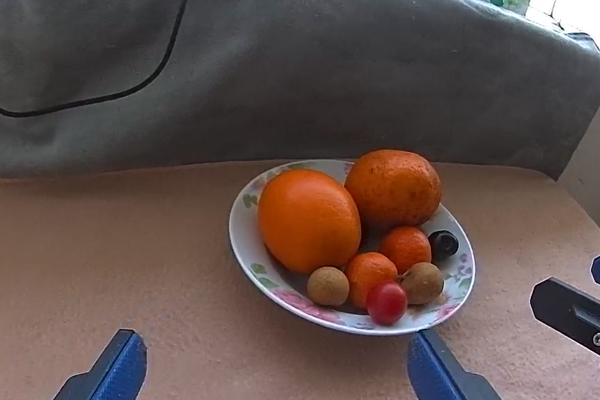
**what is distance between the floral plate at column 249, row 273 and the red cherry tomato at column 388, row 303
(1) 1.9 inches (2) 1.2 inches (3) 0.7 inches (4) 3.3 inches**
4

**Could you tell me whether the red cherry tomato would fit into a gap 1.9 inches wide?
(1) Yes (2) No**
1

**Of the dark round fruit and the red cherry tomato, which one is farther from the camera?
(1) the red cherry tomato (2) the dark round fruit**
2

